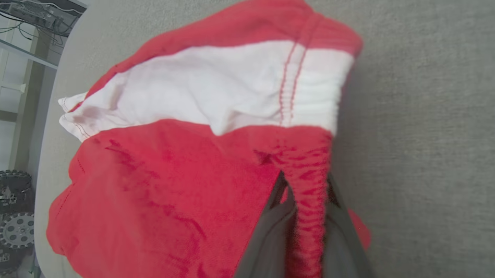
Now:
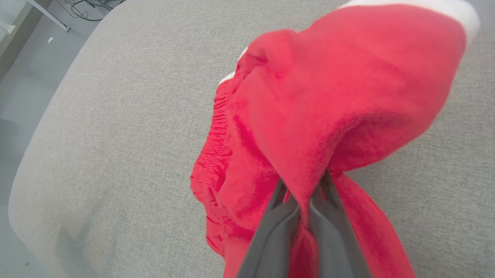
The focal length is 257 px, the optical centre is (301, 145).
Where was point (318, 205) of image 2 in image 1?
on the gripper
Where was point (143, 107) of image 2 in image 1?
hidden
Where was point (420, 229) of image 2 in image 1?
out of view
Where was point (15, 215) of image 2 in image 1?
[43, 266]
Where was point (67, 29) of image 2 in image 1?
hidden
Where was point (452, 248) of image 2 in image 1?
out of view
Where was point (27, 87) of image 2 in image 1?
hidden
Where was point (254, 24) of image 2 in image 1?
out of view
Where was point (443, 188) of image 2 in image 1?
out of view
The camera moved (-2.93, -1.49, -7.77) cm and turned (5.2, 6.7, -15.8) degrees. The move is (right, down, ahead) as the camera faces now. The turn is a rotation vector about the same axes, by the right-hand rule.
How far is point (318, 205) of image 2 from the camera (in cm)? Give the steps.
Same point in image 1: it moves with the camera, so can't triangulate
Depth ~ 7.6 cm
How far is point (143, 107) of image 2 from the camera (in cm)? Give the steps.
Same point in image 1: hidden, so can't triangulate
Depth ~ 32.8 cm
